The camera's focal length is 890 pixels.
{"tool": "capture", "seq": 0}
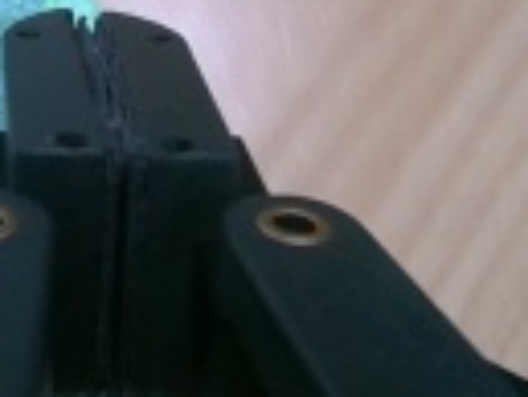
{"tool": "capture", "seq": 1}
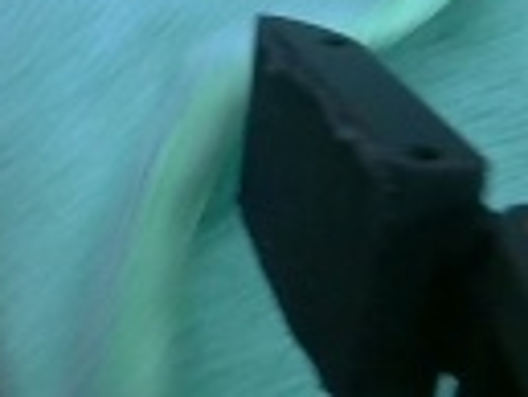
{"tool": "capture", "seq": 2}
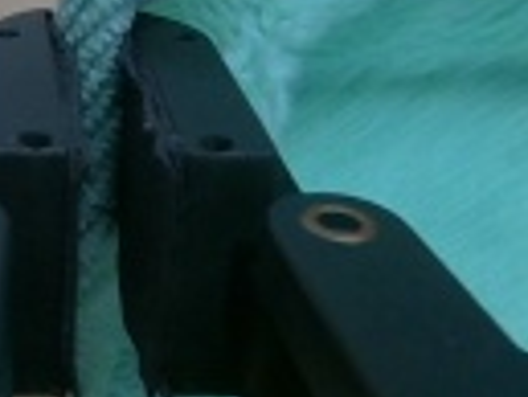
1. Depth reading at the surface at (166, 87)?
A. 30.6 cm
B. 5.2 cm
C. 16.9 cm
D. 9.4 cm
D
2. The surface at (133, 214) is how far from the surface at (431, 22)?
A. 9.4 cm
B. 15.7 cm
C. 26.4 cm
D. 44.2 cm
A
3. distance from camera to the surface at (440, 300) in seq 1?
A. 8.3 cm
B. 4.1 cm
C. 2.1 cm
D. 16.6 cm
A
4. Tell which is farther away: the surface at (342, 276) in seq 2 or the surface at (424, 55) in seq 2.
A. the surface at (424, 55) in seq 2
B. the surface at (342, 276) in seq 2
A
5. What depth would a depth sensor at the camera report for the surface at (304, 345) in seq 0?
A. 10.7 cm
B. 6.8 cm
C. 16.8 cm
B
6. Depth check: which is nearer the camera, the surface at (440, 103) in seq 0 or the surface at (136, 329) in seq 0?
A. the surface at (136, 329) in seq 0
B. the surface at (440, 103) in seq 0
A
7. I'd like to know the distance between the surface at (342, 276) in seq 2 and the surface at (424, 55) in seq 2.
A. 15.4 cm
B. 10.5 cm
B
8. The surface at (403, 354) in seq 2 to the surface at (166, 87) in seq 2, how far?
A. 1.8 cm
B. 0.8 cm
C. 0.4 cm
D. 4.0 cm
D
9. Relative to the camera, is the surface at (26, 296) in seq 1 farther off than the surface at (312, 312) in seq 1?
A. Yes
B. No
A
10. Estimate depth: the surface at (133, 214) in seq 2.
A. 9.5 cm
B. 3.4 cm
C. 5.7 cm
A
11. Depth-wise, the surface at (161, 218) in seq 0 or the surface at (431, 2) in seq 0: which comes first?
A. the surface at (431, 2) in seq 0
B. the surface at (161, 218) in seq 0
B
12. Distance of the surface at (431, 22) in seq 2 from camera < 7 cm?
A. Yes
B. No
B
